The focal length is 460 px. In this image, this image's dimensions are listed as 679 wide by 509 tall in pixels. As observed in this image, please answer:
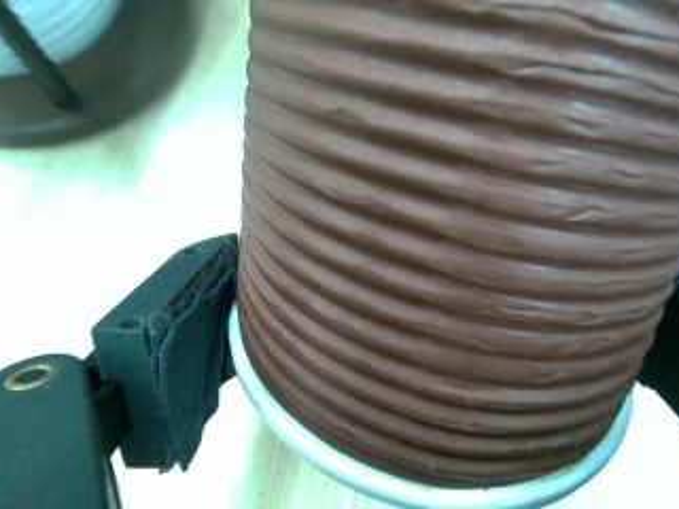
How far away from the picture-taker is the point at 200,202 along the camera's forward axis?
6.56 inches

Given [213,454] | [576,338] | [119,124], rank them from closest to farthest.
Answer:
1. [576,338]
2. [213,454]
3. [119,124]

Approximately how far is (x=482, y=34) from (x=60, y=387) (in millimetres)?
68

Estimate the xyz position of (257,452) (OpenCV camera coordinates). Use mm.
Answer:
(-25, 63, 148)

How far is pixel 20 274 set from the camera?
15.5cm

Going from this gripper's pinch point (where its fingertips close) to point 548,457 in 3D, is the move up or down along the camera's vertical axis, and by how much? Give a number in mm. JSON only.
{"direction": "down", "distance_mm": 27}

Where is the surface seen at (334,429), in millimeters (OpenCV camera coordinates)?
(-1, 25, 66)

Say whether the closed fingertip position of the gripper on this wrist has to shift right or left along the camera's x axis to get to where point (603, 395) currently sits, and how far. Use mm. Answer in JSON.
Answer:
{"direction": "right", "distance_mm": 18}

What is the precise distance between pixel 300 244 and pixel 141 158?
129mm

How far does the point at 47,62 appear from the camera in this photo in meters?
0.138

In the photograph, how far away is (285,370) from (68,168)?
0.447 ft

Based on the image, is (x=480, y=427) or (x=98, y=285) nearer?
(x=480, y=427)

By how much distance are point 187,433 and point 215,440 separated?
77 millimetres

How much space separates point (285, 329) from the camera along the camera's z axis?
0.067 metres

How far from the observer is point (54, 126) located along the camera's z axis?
6.19 inches

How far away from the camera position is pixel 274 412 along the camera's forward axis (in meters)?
0.071

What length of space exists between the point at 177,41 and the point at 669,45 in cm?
16.5

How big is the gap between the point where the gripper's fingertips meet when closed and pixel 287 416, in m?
0.053

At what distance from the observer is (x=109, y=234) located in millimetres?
161

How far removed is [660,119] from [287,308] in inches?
2.05

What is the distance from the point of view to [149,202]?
0.165 meters

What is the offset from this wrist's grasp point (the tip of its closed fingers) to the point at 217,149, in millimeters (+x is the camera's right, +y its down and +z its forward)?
(-64, -40, 62)

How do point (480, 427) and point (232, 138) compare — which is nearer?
point (480, 427)

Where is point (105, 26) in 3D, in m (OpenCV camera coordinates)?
(-0.080, -0.078, 0.165)

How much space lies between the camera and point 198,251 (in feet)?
0.298

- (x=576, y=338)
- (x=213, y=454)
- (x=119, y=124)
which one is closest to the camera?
(x=576, y=338)

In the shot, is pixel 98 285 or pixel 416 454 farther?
pixel 98 285
